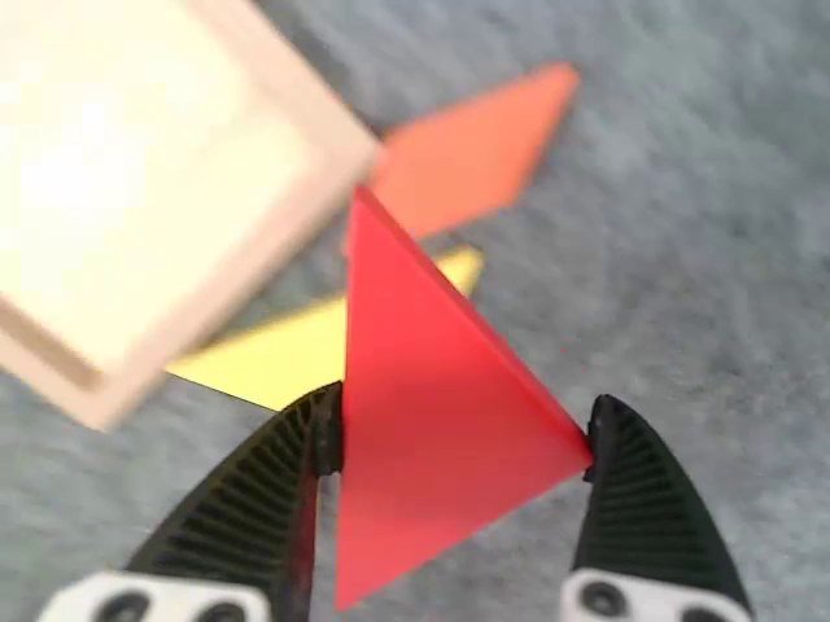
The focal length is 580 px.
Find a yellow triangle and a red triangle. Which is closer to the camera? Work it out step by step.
Yellow triangle: at (292, 355), depth ≈ 17.9 cm
Red triangle: at (457, 437), depth ≈ 11.6 cm
Depths: 11.6 < 17.9
Answer: red triangle
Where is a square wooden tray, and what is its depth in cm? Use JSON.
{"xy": [177, 149], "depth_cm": 15.7}
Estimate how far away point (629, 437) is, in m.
0.11
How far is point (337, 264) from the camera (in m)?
0.17
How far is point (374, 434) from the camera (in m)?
0.12
